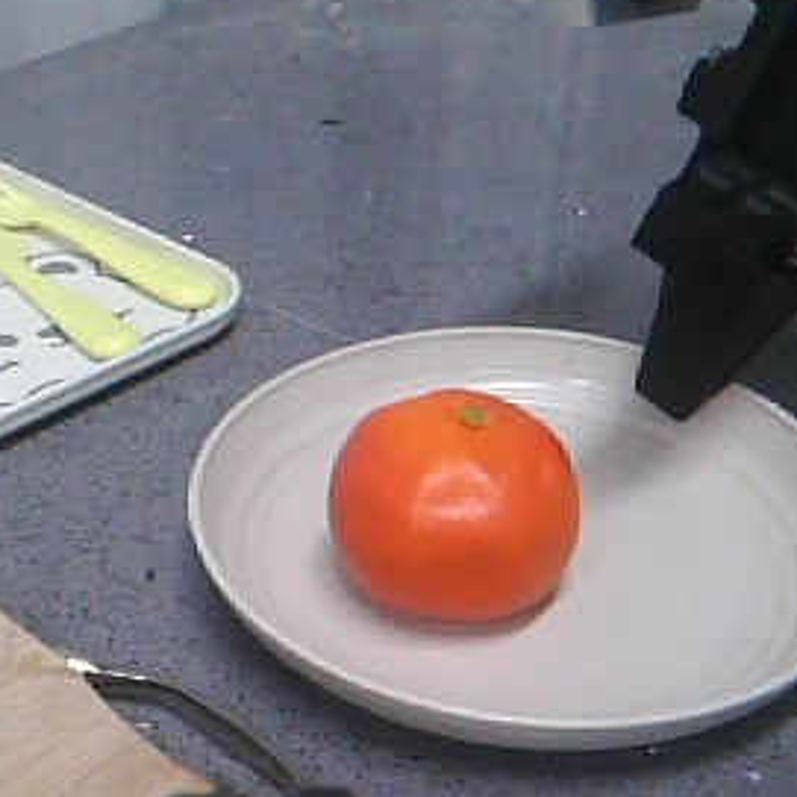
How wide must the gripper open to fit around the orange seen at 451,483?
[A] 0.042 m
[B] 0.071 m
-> [B] 0.071 m
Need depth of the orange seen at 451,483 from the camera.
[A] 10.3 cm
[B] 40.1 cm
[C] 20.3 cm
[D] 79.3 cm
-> [B] 40.1 cm
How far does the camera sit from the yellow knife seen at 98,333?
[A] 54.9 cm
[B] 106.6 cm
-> [A] 54.9 cm
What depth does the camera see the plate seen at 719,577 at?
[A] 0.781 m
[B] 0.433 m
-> [B] 0.433 m
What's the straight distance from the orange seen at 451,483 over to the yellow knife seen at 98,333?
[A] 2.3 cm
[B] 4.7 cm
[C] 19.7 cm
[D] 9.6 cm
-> [C] 19.7 cm
